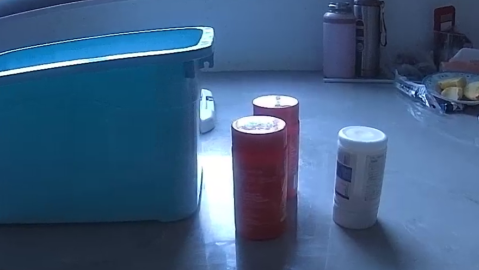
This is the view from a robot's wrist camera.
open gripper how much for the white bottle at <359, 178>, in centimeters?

4.5cm

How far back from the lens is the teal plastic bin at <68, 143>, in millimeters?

353mm

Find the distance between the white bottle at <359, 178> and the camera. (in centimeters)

35.4cm

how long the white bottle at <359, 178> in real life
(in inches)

3.9in

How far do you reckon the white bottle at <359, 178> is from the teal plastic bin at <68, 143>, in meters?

0.267m

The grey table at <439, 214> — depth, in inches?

15.4in

